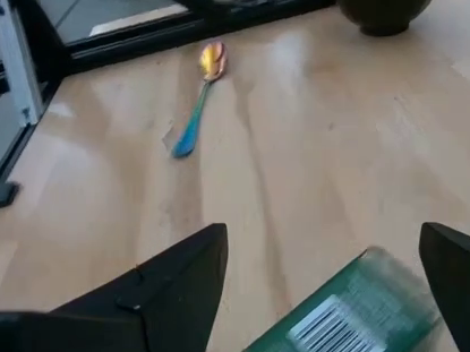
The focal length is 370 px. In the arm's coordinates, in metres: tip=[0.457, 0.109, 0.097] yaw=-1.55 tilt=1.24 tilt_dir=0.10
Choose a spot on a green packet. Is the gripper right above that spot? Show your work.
Green packet: pixel (348, 319)
Going straight down, the gripper lands at: (343, 318)
Offset right in the image: about 0.002 m
Offset up in the image: about 0.000 m
Image right, in the arm's axes = (cos(yaw), sin(yaw)) = (cos(-1.55), sin(-1.55)) = (0.021, -1.000)
Image up, in the arm's axes = (-sin(yaw), cos(yaw)) = (1.000, 0.021)
Move = offset right * image right + offset up * image up = 0.002 * (0.021, -1.000) + 0.000 * (1.000, 0.021) = (0.000, -0.002) m
New position = tip + move = (0.457, 0.109) + (0.000, -0.002) = (0.457, 0.107) m
Distance to move = sqrt(0.000^2 + (-0.002)^2) = 0.002 m
Lined up (within 0.02 m)? 0.002 < 0.02, so yes
